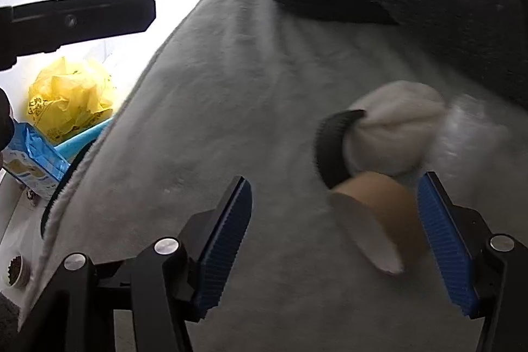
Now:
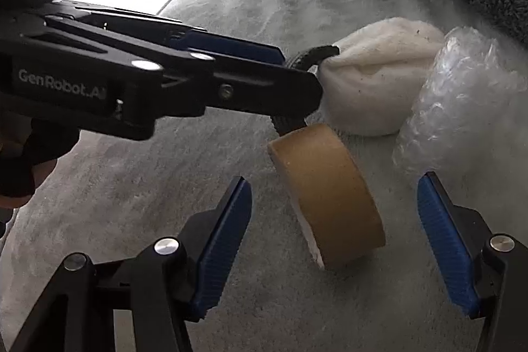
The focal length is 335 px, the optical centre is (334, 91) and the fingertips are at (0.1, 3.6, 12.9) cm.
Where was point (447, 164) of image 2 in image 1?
[455, 190]
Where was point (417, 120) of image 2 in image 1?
[434, 163]
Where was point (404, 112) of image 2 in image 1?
[419, 156]
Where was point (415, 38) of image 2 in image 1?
[424, 101]
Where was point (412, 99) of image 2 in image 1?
[425, 147]
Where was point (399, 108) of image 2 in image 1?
[415, 153]
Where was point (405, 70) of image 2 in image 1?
[420, 126]
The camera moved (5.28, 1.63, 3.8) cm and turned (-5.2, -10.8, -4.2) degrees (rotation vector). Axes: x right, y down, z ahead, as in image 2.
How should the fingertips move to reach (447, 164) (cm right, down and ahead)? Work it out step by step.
Match in image 1: (455, 190)
Lens distortion: too large to triangulate
Depth by eye ≈ 11.2 cm
Right of the camera ≈ 4.0 cm
Down from the camera ≈ 2.6 cm
Offset = (right, down, depth) - fingertips = (4.0, 2.6, 11.2) - (0.1, 3.6, 12.9) = (3.9, -1.0, -1.7) cm
Between the fingers? maybe
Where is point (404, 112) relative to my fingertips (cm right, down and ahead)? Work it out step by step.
Match in image 1: (419, 156)
Lens distortion: small
Without the rotation = (419, 156) rotated by (5.2, 10.8, 4.2) degrees = (484, 137)
Disparity in x = 484 - 404 = 80 px
Pixels from centre = 484 - 334 = 150 px
Depth = (focal length · move right - pixels from centre · move ahead) / disparity = (335 · 5.28 - 150 · 3.8) / 80 = (1768.8 - 570) / 80 = 1198.8 / 80 = 15.0 cm
Right of the camera = (x - centre x) · depth / focal length = (404 - 334) · 15.0 / 335 = 3.1 cm
Down from the camera = (y - centre y) · depth / focal length = (112 - 91) · 15.0 / 335 = 0.9 cm
Offset = (right, down, depth) - fingertips = (3.1, 0.9, 15.0) - (0.1, 3.6, 12.9) = (3.0, -2.7, 2.1) cm
Between the fingers? no
